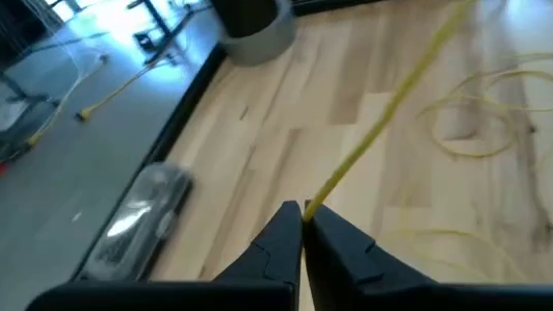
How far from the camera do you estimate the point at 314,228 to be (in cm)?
8.7

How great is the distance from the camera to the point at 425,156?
35.3cm

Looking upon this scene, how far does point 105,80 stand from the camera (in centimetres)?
308.3

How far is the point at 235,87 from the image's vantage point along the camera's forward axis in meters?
0.567

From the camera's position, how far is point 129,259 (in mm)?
364

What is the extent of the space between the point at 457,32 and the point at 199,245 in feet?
1.425

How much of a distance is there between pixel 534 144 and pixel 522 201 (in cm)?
6.5

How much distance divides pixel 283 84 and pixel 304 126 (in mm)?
109

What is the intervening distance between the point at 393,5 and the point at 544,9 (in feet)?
0.662

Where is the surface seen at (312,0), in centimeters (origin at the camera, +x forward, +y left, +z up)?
(62.9, -6.6, 28.7)

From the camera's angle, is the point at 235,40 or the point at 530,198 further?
the point at 235,40

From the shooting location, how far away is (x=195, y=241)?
15.27 inches

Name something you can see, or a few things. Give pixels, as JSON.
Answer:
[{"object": "cord", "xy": [309, 209]}]

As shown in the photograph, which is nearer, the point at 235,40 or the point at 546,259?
the point at 546,259

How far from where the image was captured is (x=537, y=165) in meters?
0.305

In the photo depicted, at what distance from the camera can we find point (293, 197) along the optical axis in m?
0.379

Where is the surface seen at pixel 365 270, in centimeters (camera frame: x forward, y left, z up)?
(6.2, -1.6, -2.1)

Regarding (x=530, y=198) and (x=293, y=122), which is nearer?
(x=530, y=198)
